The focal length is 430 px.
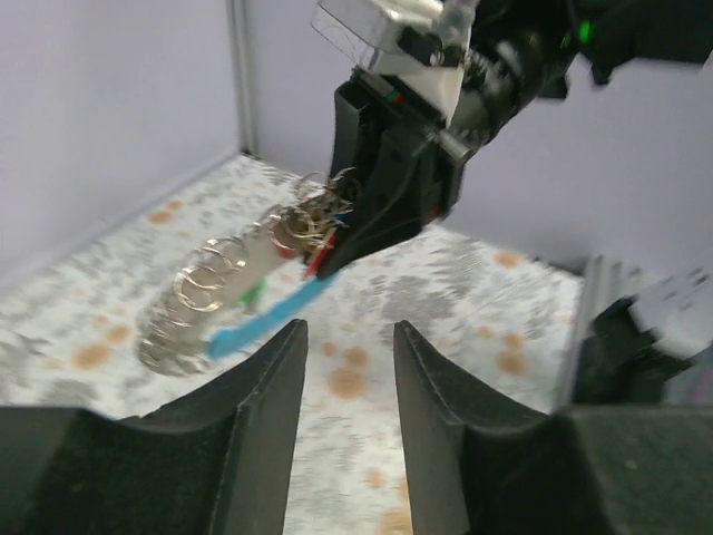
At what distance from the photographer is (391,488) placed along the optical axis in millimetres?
442

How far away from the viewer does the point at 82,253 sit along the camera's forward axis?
664mm

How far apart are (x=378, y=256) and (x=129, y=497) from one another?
676 mm

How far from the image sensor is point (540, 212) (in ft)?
2.506

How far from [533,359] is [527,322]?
6.7 cm

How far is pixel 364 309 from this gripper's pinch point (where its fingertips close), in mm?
477

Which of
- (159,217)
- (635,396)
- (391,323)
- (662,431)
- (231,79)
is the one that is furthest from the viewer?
(231,79)

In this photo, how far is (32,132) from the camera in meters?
0.573

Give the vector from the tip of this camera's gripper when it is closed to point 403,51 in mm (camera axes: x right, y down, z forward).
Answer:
(21, -106, 20)

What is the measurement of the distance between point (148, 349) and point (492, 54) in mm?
249

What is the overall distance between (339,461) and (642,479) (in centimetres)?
46.7

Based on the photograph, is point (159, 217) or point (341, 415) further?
point (159, 217)

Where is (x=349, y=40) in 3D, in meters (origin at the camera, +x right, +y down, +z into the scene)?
(-0.004, -0.093, 0.172)

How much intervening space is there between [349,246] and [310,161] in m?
0.709

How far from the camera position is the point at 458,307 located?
2.113 feet

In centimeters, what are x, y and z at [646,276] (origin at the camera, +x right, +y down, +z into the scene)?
(48.7, 0.7, 72.6)

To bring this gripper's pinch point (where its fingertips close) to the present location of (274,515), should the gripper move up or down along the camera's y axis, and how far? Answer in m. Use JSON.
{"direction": "down", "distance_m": 0.034}

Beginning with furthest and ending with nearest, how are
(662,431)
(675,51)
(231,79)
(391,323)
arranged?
(231,79), (391,323), (675,51), (662,431)

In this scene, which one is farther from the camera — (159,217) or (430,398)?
(159,217)

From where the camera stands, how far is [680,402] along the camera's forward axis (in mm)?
548

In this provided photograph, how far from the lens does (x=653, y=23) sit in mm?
219

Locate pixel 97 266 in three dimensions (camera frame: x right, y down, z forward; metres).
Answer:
(-0.391, -0.009, 0.643)

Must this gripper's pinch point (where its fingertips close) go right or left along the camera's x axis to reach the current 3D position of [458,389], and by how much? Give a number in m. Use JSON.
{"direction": "right", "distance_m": 0.024}

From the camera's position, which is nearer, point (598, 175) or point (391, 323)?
point (391, 323)

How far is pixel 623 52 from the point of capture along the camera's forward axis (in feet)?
0.759

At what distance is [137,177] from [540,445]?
2.748 ft

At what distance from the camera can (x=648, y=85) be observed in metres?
0.590
